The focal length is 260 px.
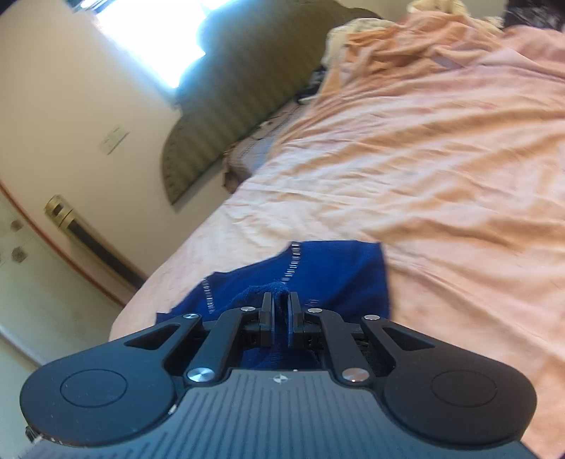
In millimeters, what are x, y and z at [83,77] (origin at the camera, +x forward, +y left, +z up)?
(976, 1149, 918)

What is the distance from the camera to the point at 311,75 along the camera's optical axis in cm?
144.3

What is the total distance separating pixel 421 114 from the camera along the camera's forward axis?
0.355 m

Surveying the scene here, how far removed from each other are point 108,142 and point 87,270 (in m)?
0.801

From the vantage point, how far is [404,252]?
23.8 centimetres

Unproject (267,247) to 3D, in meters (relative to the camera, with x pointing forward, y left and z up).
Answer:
(0.403, 0.022, -0.017)

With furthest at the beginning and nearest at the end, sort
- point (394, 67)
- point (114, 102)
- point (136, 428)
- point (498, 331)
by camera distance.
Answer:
1. point (114, 102)
2. point (394, 67)
3. point (498, 331)
4. point (136, 428)

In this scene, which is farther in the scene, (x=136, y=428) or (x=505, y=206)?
(x=505, y=206)

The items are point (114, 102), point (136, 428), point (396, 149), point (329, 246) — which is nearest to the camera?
point (136, 428)

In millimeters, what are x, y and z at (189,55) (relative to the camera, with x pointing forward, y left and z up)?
(1201, 541, 1061)

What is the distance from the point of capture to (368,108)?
51.3 cm

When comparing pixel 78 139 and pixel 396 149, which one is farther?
pixel 78 139

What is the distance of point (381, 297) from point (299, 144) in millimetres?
493

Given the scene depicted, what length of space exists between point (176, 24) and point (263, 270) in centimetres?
162.3

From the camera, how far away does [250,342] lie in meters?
0.091

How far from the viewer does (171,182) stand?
4.466 ft

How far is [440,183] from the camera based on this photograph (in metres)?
0.256

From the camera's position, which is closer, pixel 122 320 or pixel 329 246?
pixel 329 246

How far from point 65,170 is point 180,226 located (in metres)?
0.825

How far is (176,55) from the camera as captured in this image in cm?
117.4

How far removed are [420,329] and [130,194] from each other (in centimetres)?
152.8

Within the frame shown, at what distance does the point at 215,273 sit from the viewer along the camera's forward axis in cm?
43.1

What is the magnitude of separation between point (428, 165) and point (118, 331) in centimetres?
77.5
